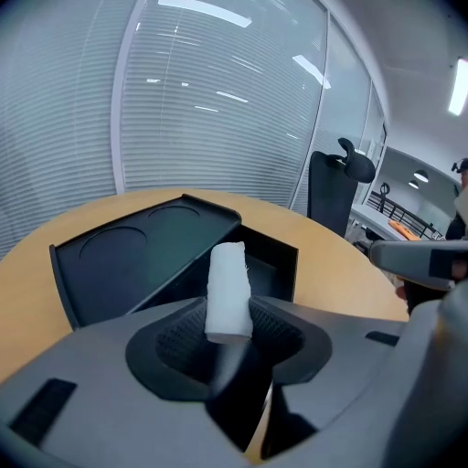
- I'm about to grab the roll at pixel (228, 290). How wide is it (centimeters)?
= 3.3
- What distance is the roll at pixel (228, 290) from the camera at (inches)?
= 3.9
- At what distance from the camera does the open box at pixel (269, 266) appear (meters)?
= 0.235
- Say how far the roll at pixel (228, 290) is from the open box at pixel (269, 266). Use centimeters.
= 15.6
